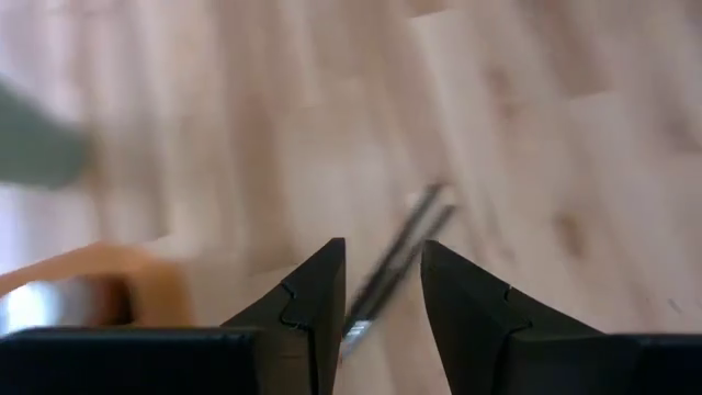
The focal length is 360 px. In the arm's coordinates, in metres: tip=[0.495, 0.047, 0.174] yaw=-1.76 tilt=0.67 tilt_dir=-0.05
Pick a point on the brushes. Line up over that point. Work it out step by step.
Brushes: at (400, 258)
Going straight down, the gripper lands at: (391, 292)
Gap right in the image ≈ 0.008 m
Gap up in the image ≈ 0.024 m
Image right, in the arm's axes = (cos(yaw), sin(yaw)) = (cos(-1.76), sin(-1.76)) = (-0.188, -0.982)
Image up, in the arm's axes = (-sin(yaw), cos(yaw)) = (0.982, -0.188)
Move = gap right * image right + gap up * image up = 0.008 * (-0.188, -0.982) + 0.024 * (0.982, -0.188) = (0.022, -0.012) m
Target = tip + move = (0.495, 0.047) + (0.022, -0.012) = (0.517, 0.035) m
Length of the move = sqrt(0.022^2 + (-0.012)^2) = 0.025 m
Already lined up (within 0.02 m)? 0.025 >= 0.02, so no
